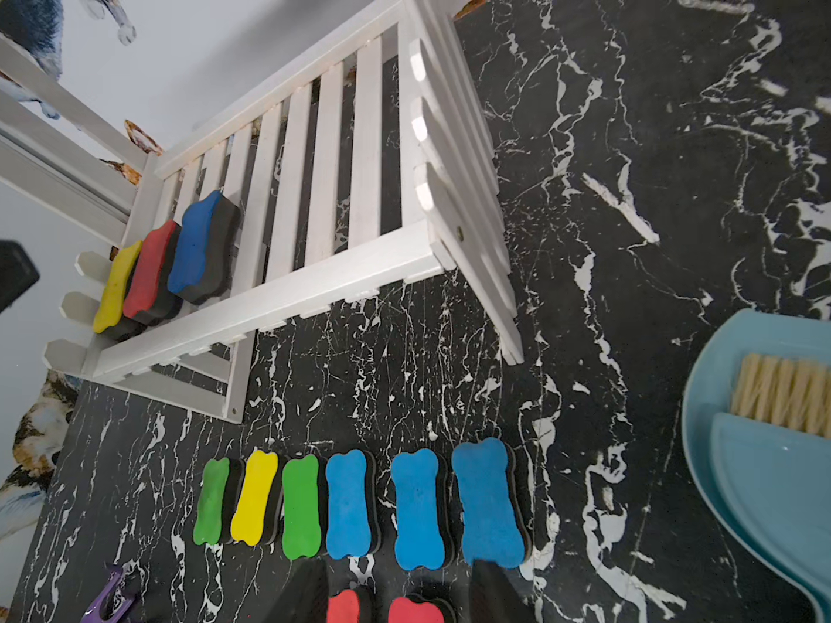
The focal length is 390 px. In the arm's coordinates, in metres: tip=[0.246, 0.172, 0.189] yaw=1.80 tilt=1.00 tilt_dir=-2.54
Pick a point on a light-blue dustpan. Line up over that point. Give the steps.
Light-blue dustpan: pixel (824, 531)
Going straight down, the gripper lands at: (548, 564)
Offset right in the picture ≈ 0.122 m
Offset up in the picture ≈ 0.015 m
Picture right, in the arm's axes = (cos(yaw), sin(yaw)) = (cos(1.80), sin(1.80)) = (-0.227, 0.974)
Picture up, in the arm's axes = (-sin(yaw), cos(yaw)) = (-0.974, -0.227)
Move = offset right × picture right + offset up × picture up = 0.122 × (-0.227, 0.974) + 0.015 × (-0.974, -0.227) = (-0.042, 0.115) m
Target = tip + move = (0.246, 0.172) + (-0.042, 0.115) = (0.204, 0.287) m
Distance to move = √((-0.042)² + 0.115²) = 0.122 m
Lined up to begin with (within 0.02 m)? 0.122 ≥ 0.02, so no
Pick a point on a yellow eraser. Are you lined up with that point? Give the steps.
Yellow eraser: pixel (258, 506)
Going straight down, the gripper lands at: (548, 564)
Offset right in the picture ≈ -0.230 m
Offset up in the picture ≈ 0.038 m
Picture right, in the arm's axes = (cos(yaw), sin(yaw)) = (cos(1.80), sin(1.80)) = (-0.227, 0.974)
Picture up, in the arm's axes = (-sin(yaw), cos(yaw)) = (-0.974, -0.227)
Move = offset right × picture right + offset up × picture up = -0.230 × (-0.227, 0.974) + 0.038 × (-0.974, -0.227) = (0.015, -0.233) m
Target = tip + move = (0.246, 0.172) + (0.015, -0.233) = (0.261, -0.061) m
Distance to move = √(0.015² + (-0.233)²) = 0.233 m
Lined up (within 0.02 m)? 0.233 ≥ 0.02, so no
